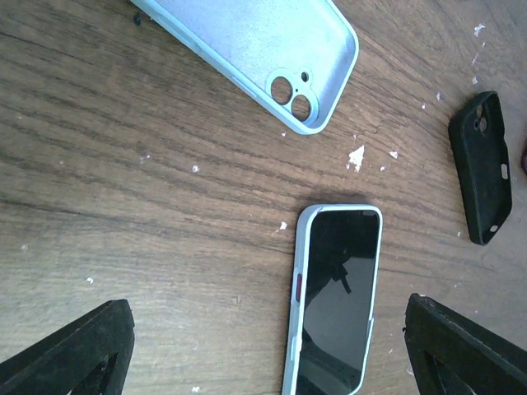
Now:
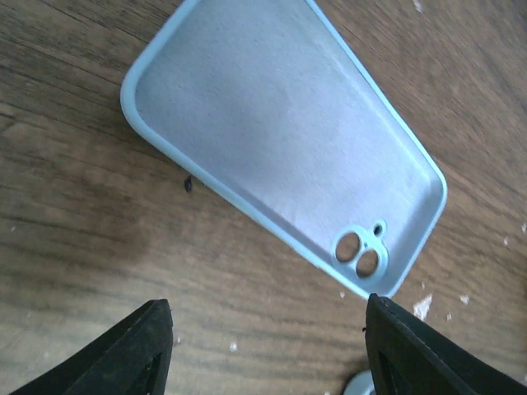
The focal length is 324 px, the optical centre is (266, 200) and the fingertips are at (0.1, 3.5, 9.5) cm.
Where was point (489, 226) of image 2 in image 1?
[407, 91]
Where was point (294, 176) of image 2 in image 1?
[224, 18]
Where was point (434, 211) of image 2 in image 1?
[349, 64]
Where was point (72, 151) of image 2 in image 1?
out of view
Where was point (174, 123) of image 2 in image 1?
out of view
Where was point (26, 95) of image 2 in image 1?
out of view
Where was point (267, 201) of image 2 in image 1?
[205, 38]
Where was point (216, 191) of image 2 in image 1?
[161, 24]
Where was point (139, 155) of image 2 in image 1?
out of view
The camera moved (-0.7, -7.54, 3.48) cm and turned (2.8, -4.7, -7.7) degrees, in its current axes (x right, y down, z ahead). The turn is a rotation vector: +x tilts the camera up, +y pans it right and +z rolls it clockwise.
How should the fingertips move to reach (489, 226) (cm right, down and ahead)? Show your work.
Match in image 1: (407, 91)
Lens distortion: small
Without the rotation = (407, 91) rotated by (-2.8, 4.7, 7.7) degrees = (450, 126)
Parallax in y = 126 - 226 = -100 px
Pixels from centre = 126 - 200 = -74 px
Depth = (focal length * move down - pixels from centre * move ahead) / parallax = (324 * (-7.54) - (-74) * 3.48) / (-100) = (-2442.96 - (-257.52)) / (-100) = -2185.44 / (-100) = 21.9 cm
Right of the camera ~ 15.3 cm
Down from the camera ~ 1.8 cm
Offset = (right, down, depth) - fingertips = (15.3, 1.8, 21.9) - (0.1, 3.5, 9.5) = (15.2, -1.7, 12.4) cm
Between the fingers? no
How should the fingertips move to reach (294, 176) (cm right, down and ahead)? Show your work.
Match in image 1: (224, 18)
Lens distortion: small
Without the rotation = (224, 18) rotated by (-2.8, 4.7, 7.7) degrees = (274, 37)
Parallax in y = 37 - 176 = -139 px
Pixels from centre = 37 - 200 = -163 px
Depth = (focal length * move down - pixels from centre * move ahead) / parallax = (324 * (-7.54) - (-163) * 3.48) / (-139) = (-2442.96 - (-567.24)) / (-139) = -1875.72 / (-139) = 13.5 cm
Right of the camera = (x - centre x) * depth / focal length = (294 - 266) * 13.5 / 324 = 1.2 cm
Down from the camera = (y - centre y) * depth / focal length = (176 - 200) * 13.5 / 324 = -1.0 cm
Offset = (right, down, depth) - fingertips = (1.2, -1.0, 13.5) - (0.1, 3.5, 9.5) = (1.1, -4.5, 4.0) cm
Between the fingers? no
